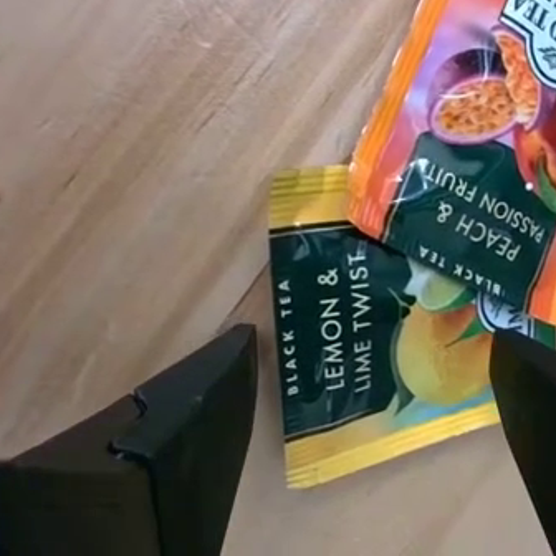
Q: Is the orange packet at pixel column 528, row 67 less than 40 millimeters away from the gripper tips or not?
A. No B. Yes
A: A
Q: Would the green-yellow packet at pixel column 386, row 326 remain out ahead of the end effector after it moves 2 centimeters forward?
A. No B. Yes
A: A
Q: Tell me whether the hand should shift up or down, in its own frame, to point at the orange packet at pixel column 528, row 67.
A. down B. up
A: B
